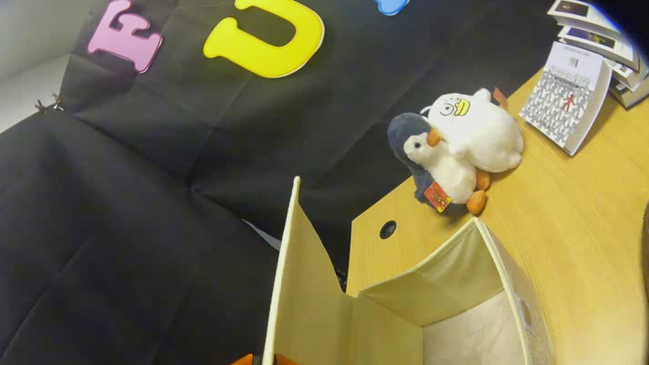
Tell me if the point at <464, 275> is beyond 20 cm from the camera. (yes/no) yes
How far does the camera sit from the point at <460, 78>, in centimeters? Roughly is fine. The point at <460, 78> sits about 73 cm away.
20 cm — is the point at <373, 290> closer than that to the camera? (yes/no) no
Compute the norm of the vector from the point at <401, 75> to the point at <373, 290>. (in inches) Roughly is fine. Roughly 26 in.
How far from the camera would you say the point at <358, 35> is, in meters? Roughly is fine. 0.71 m or so.
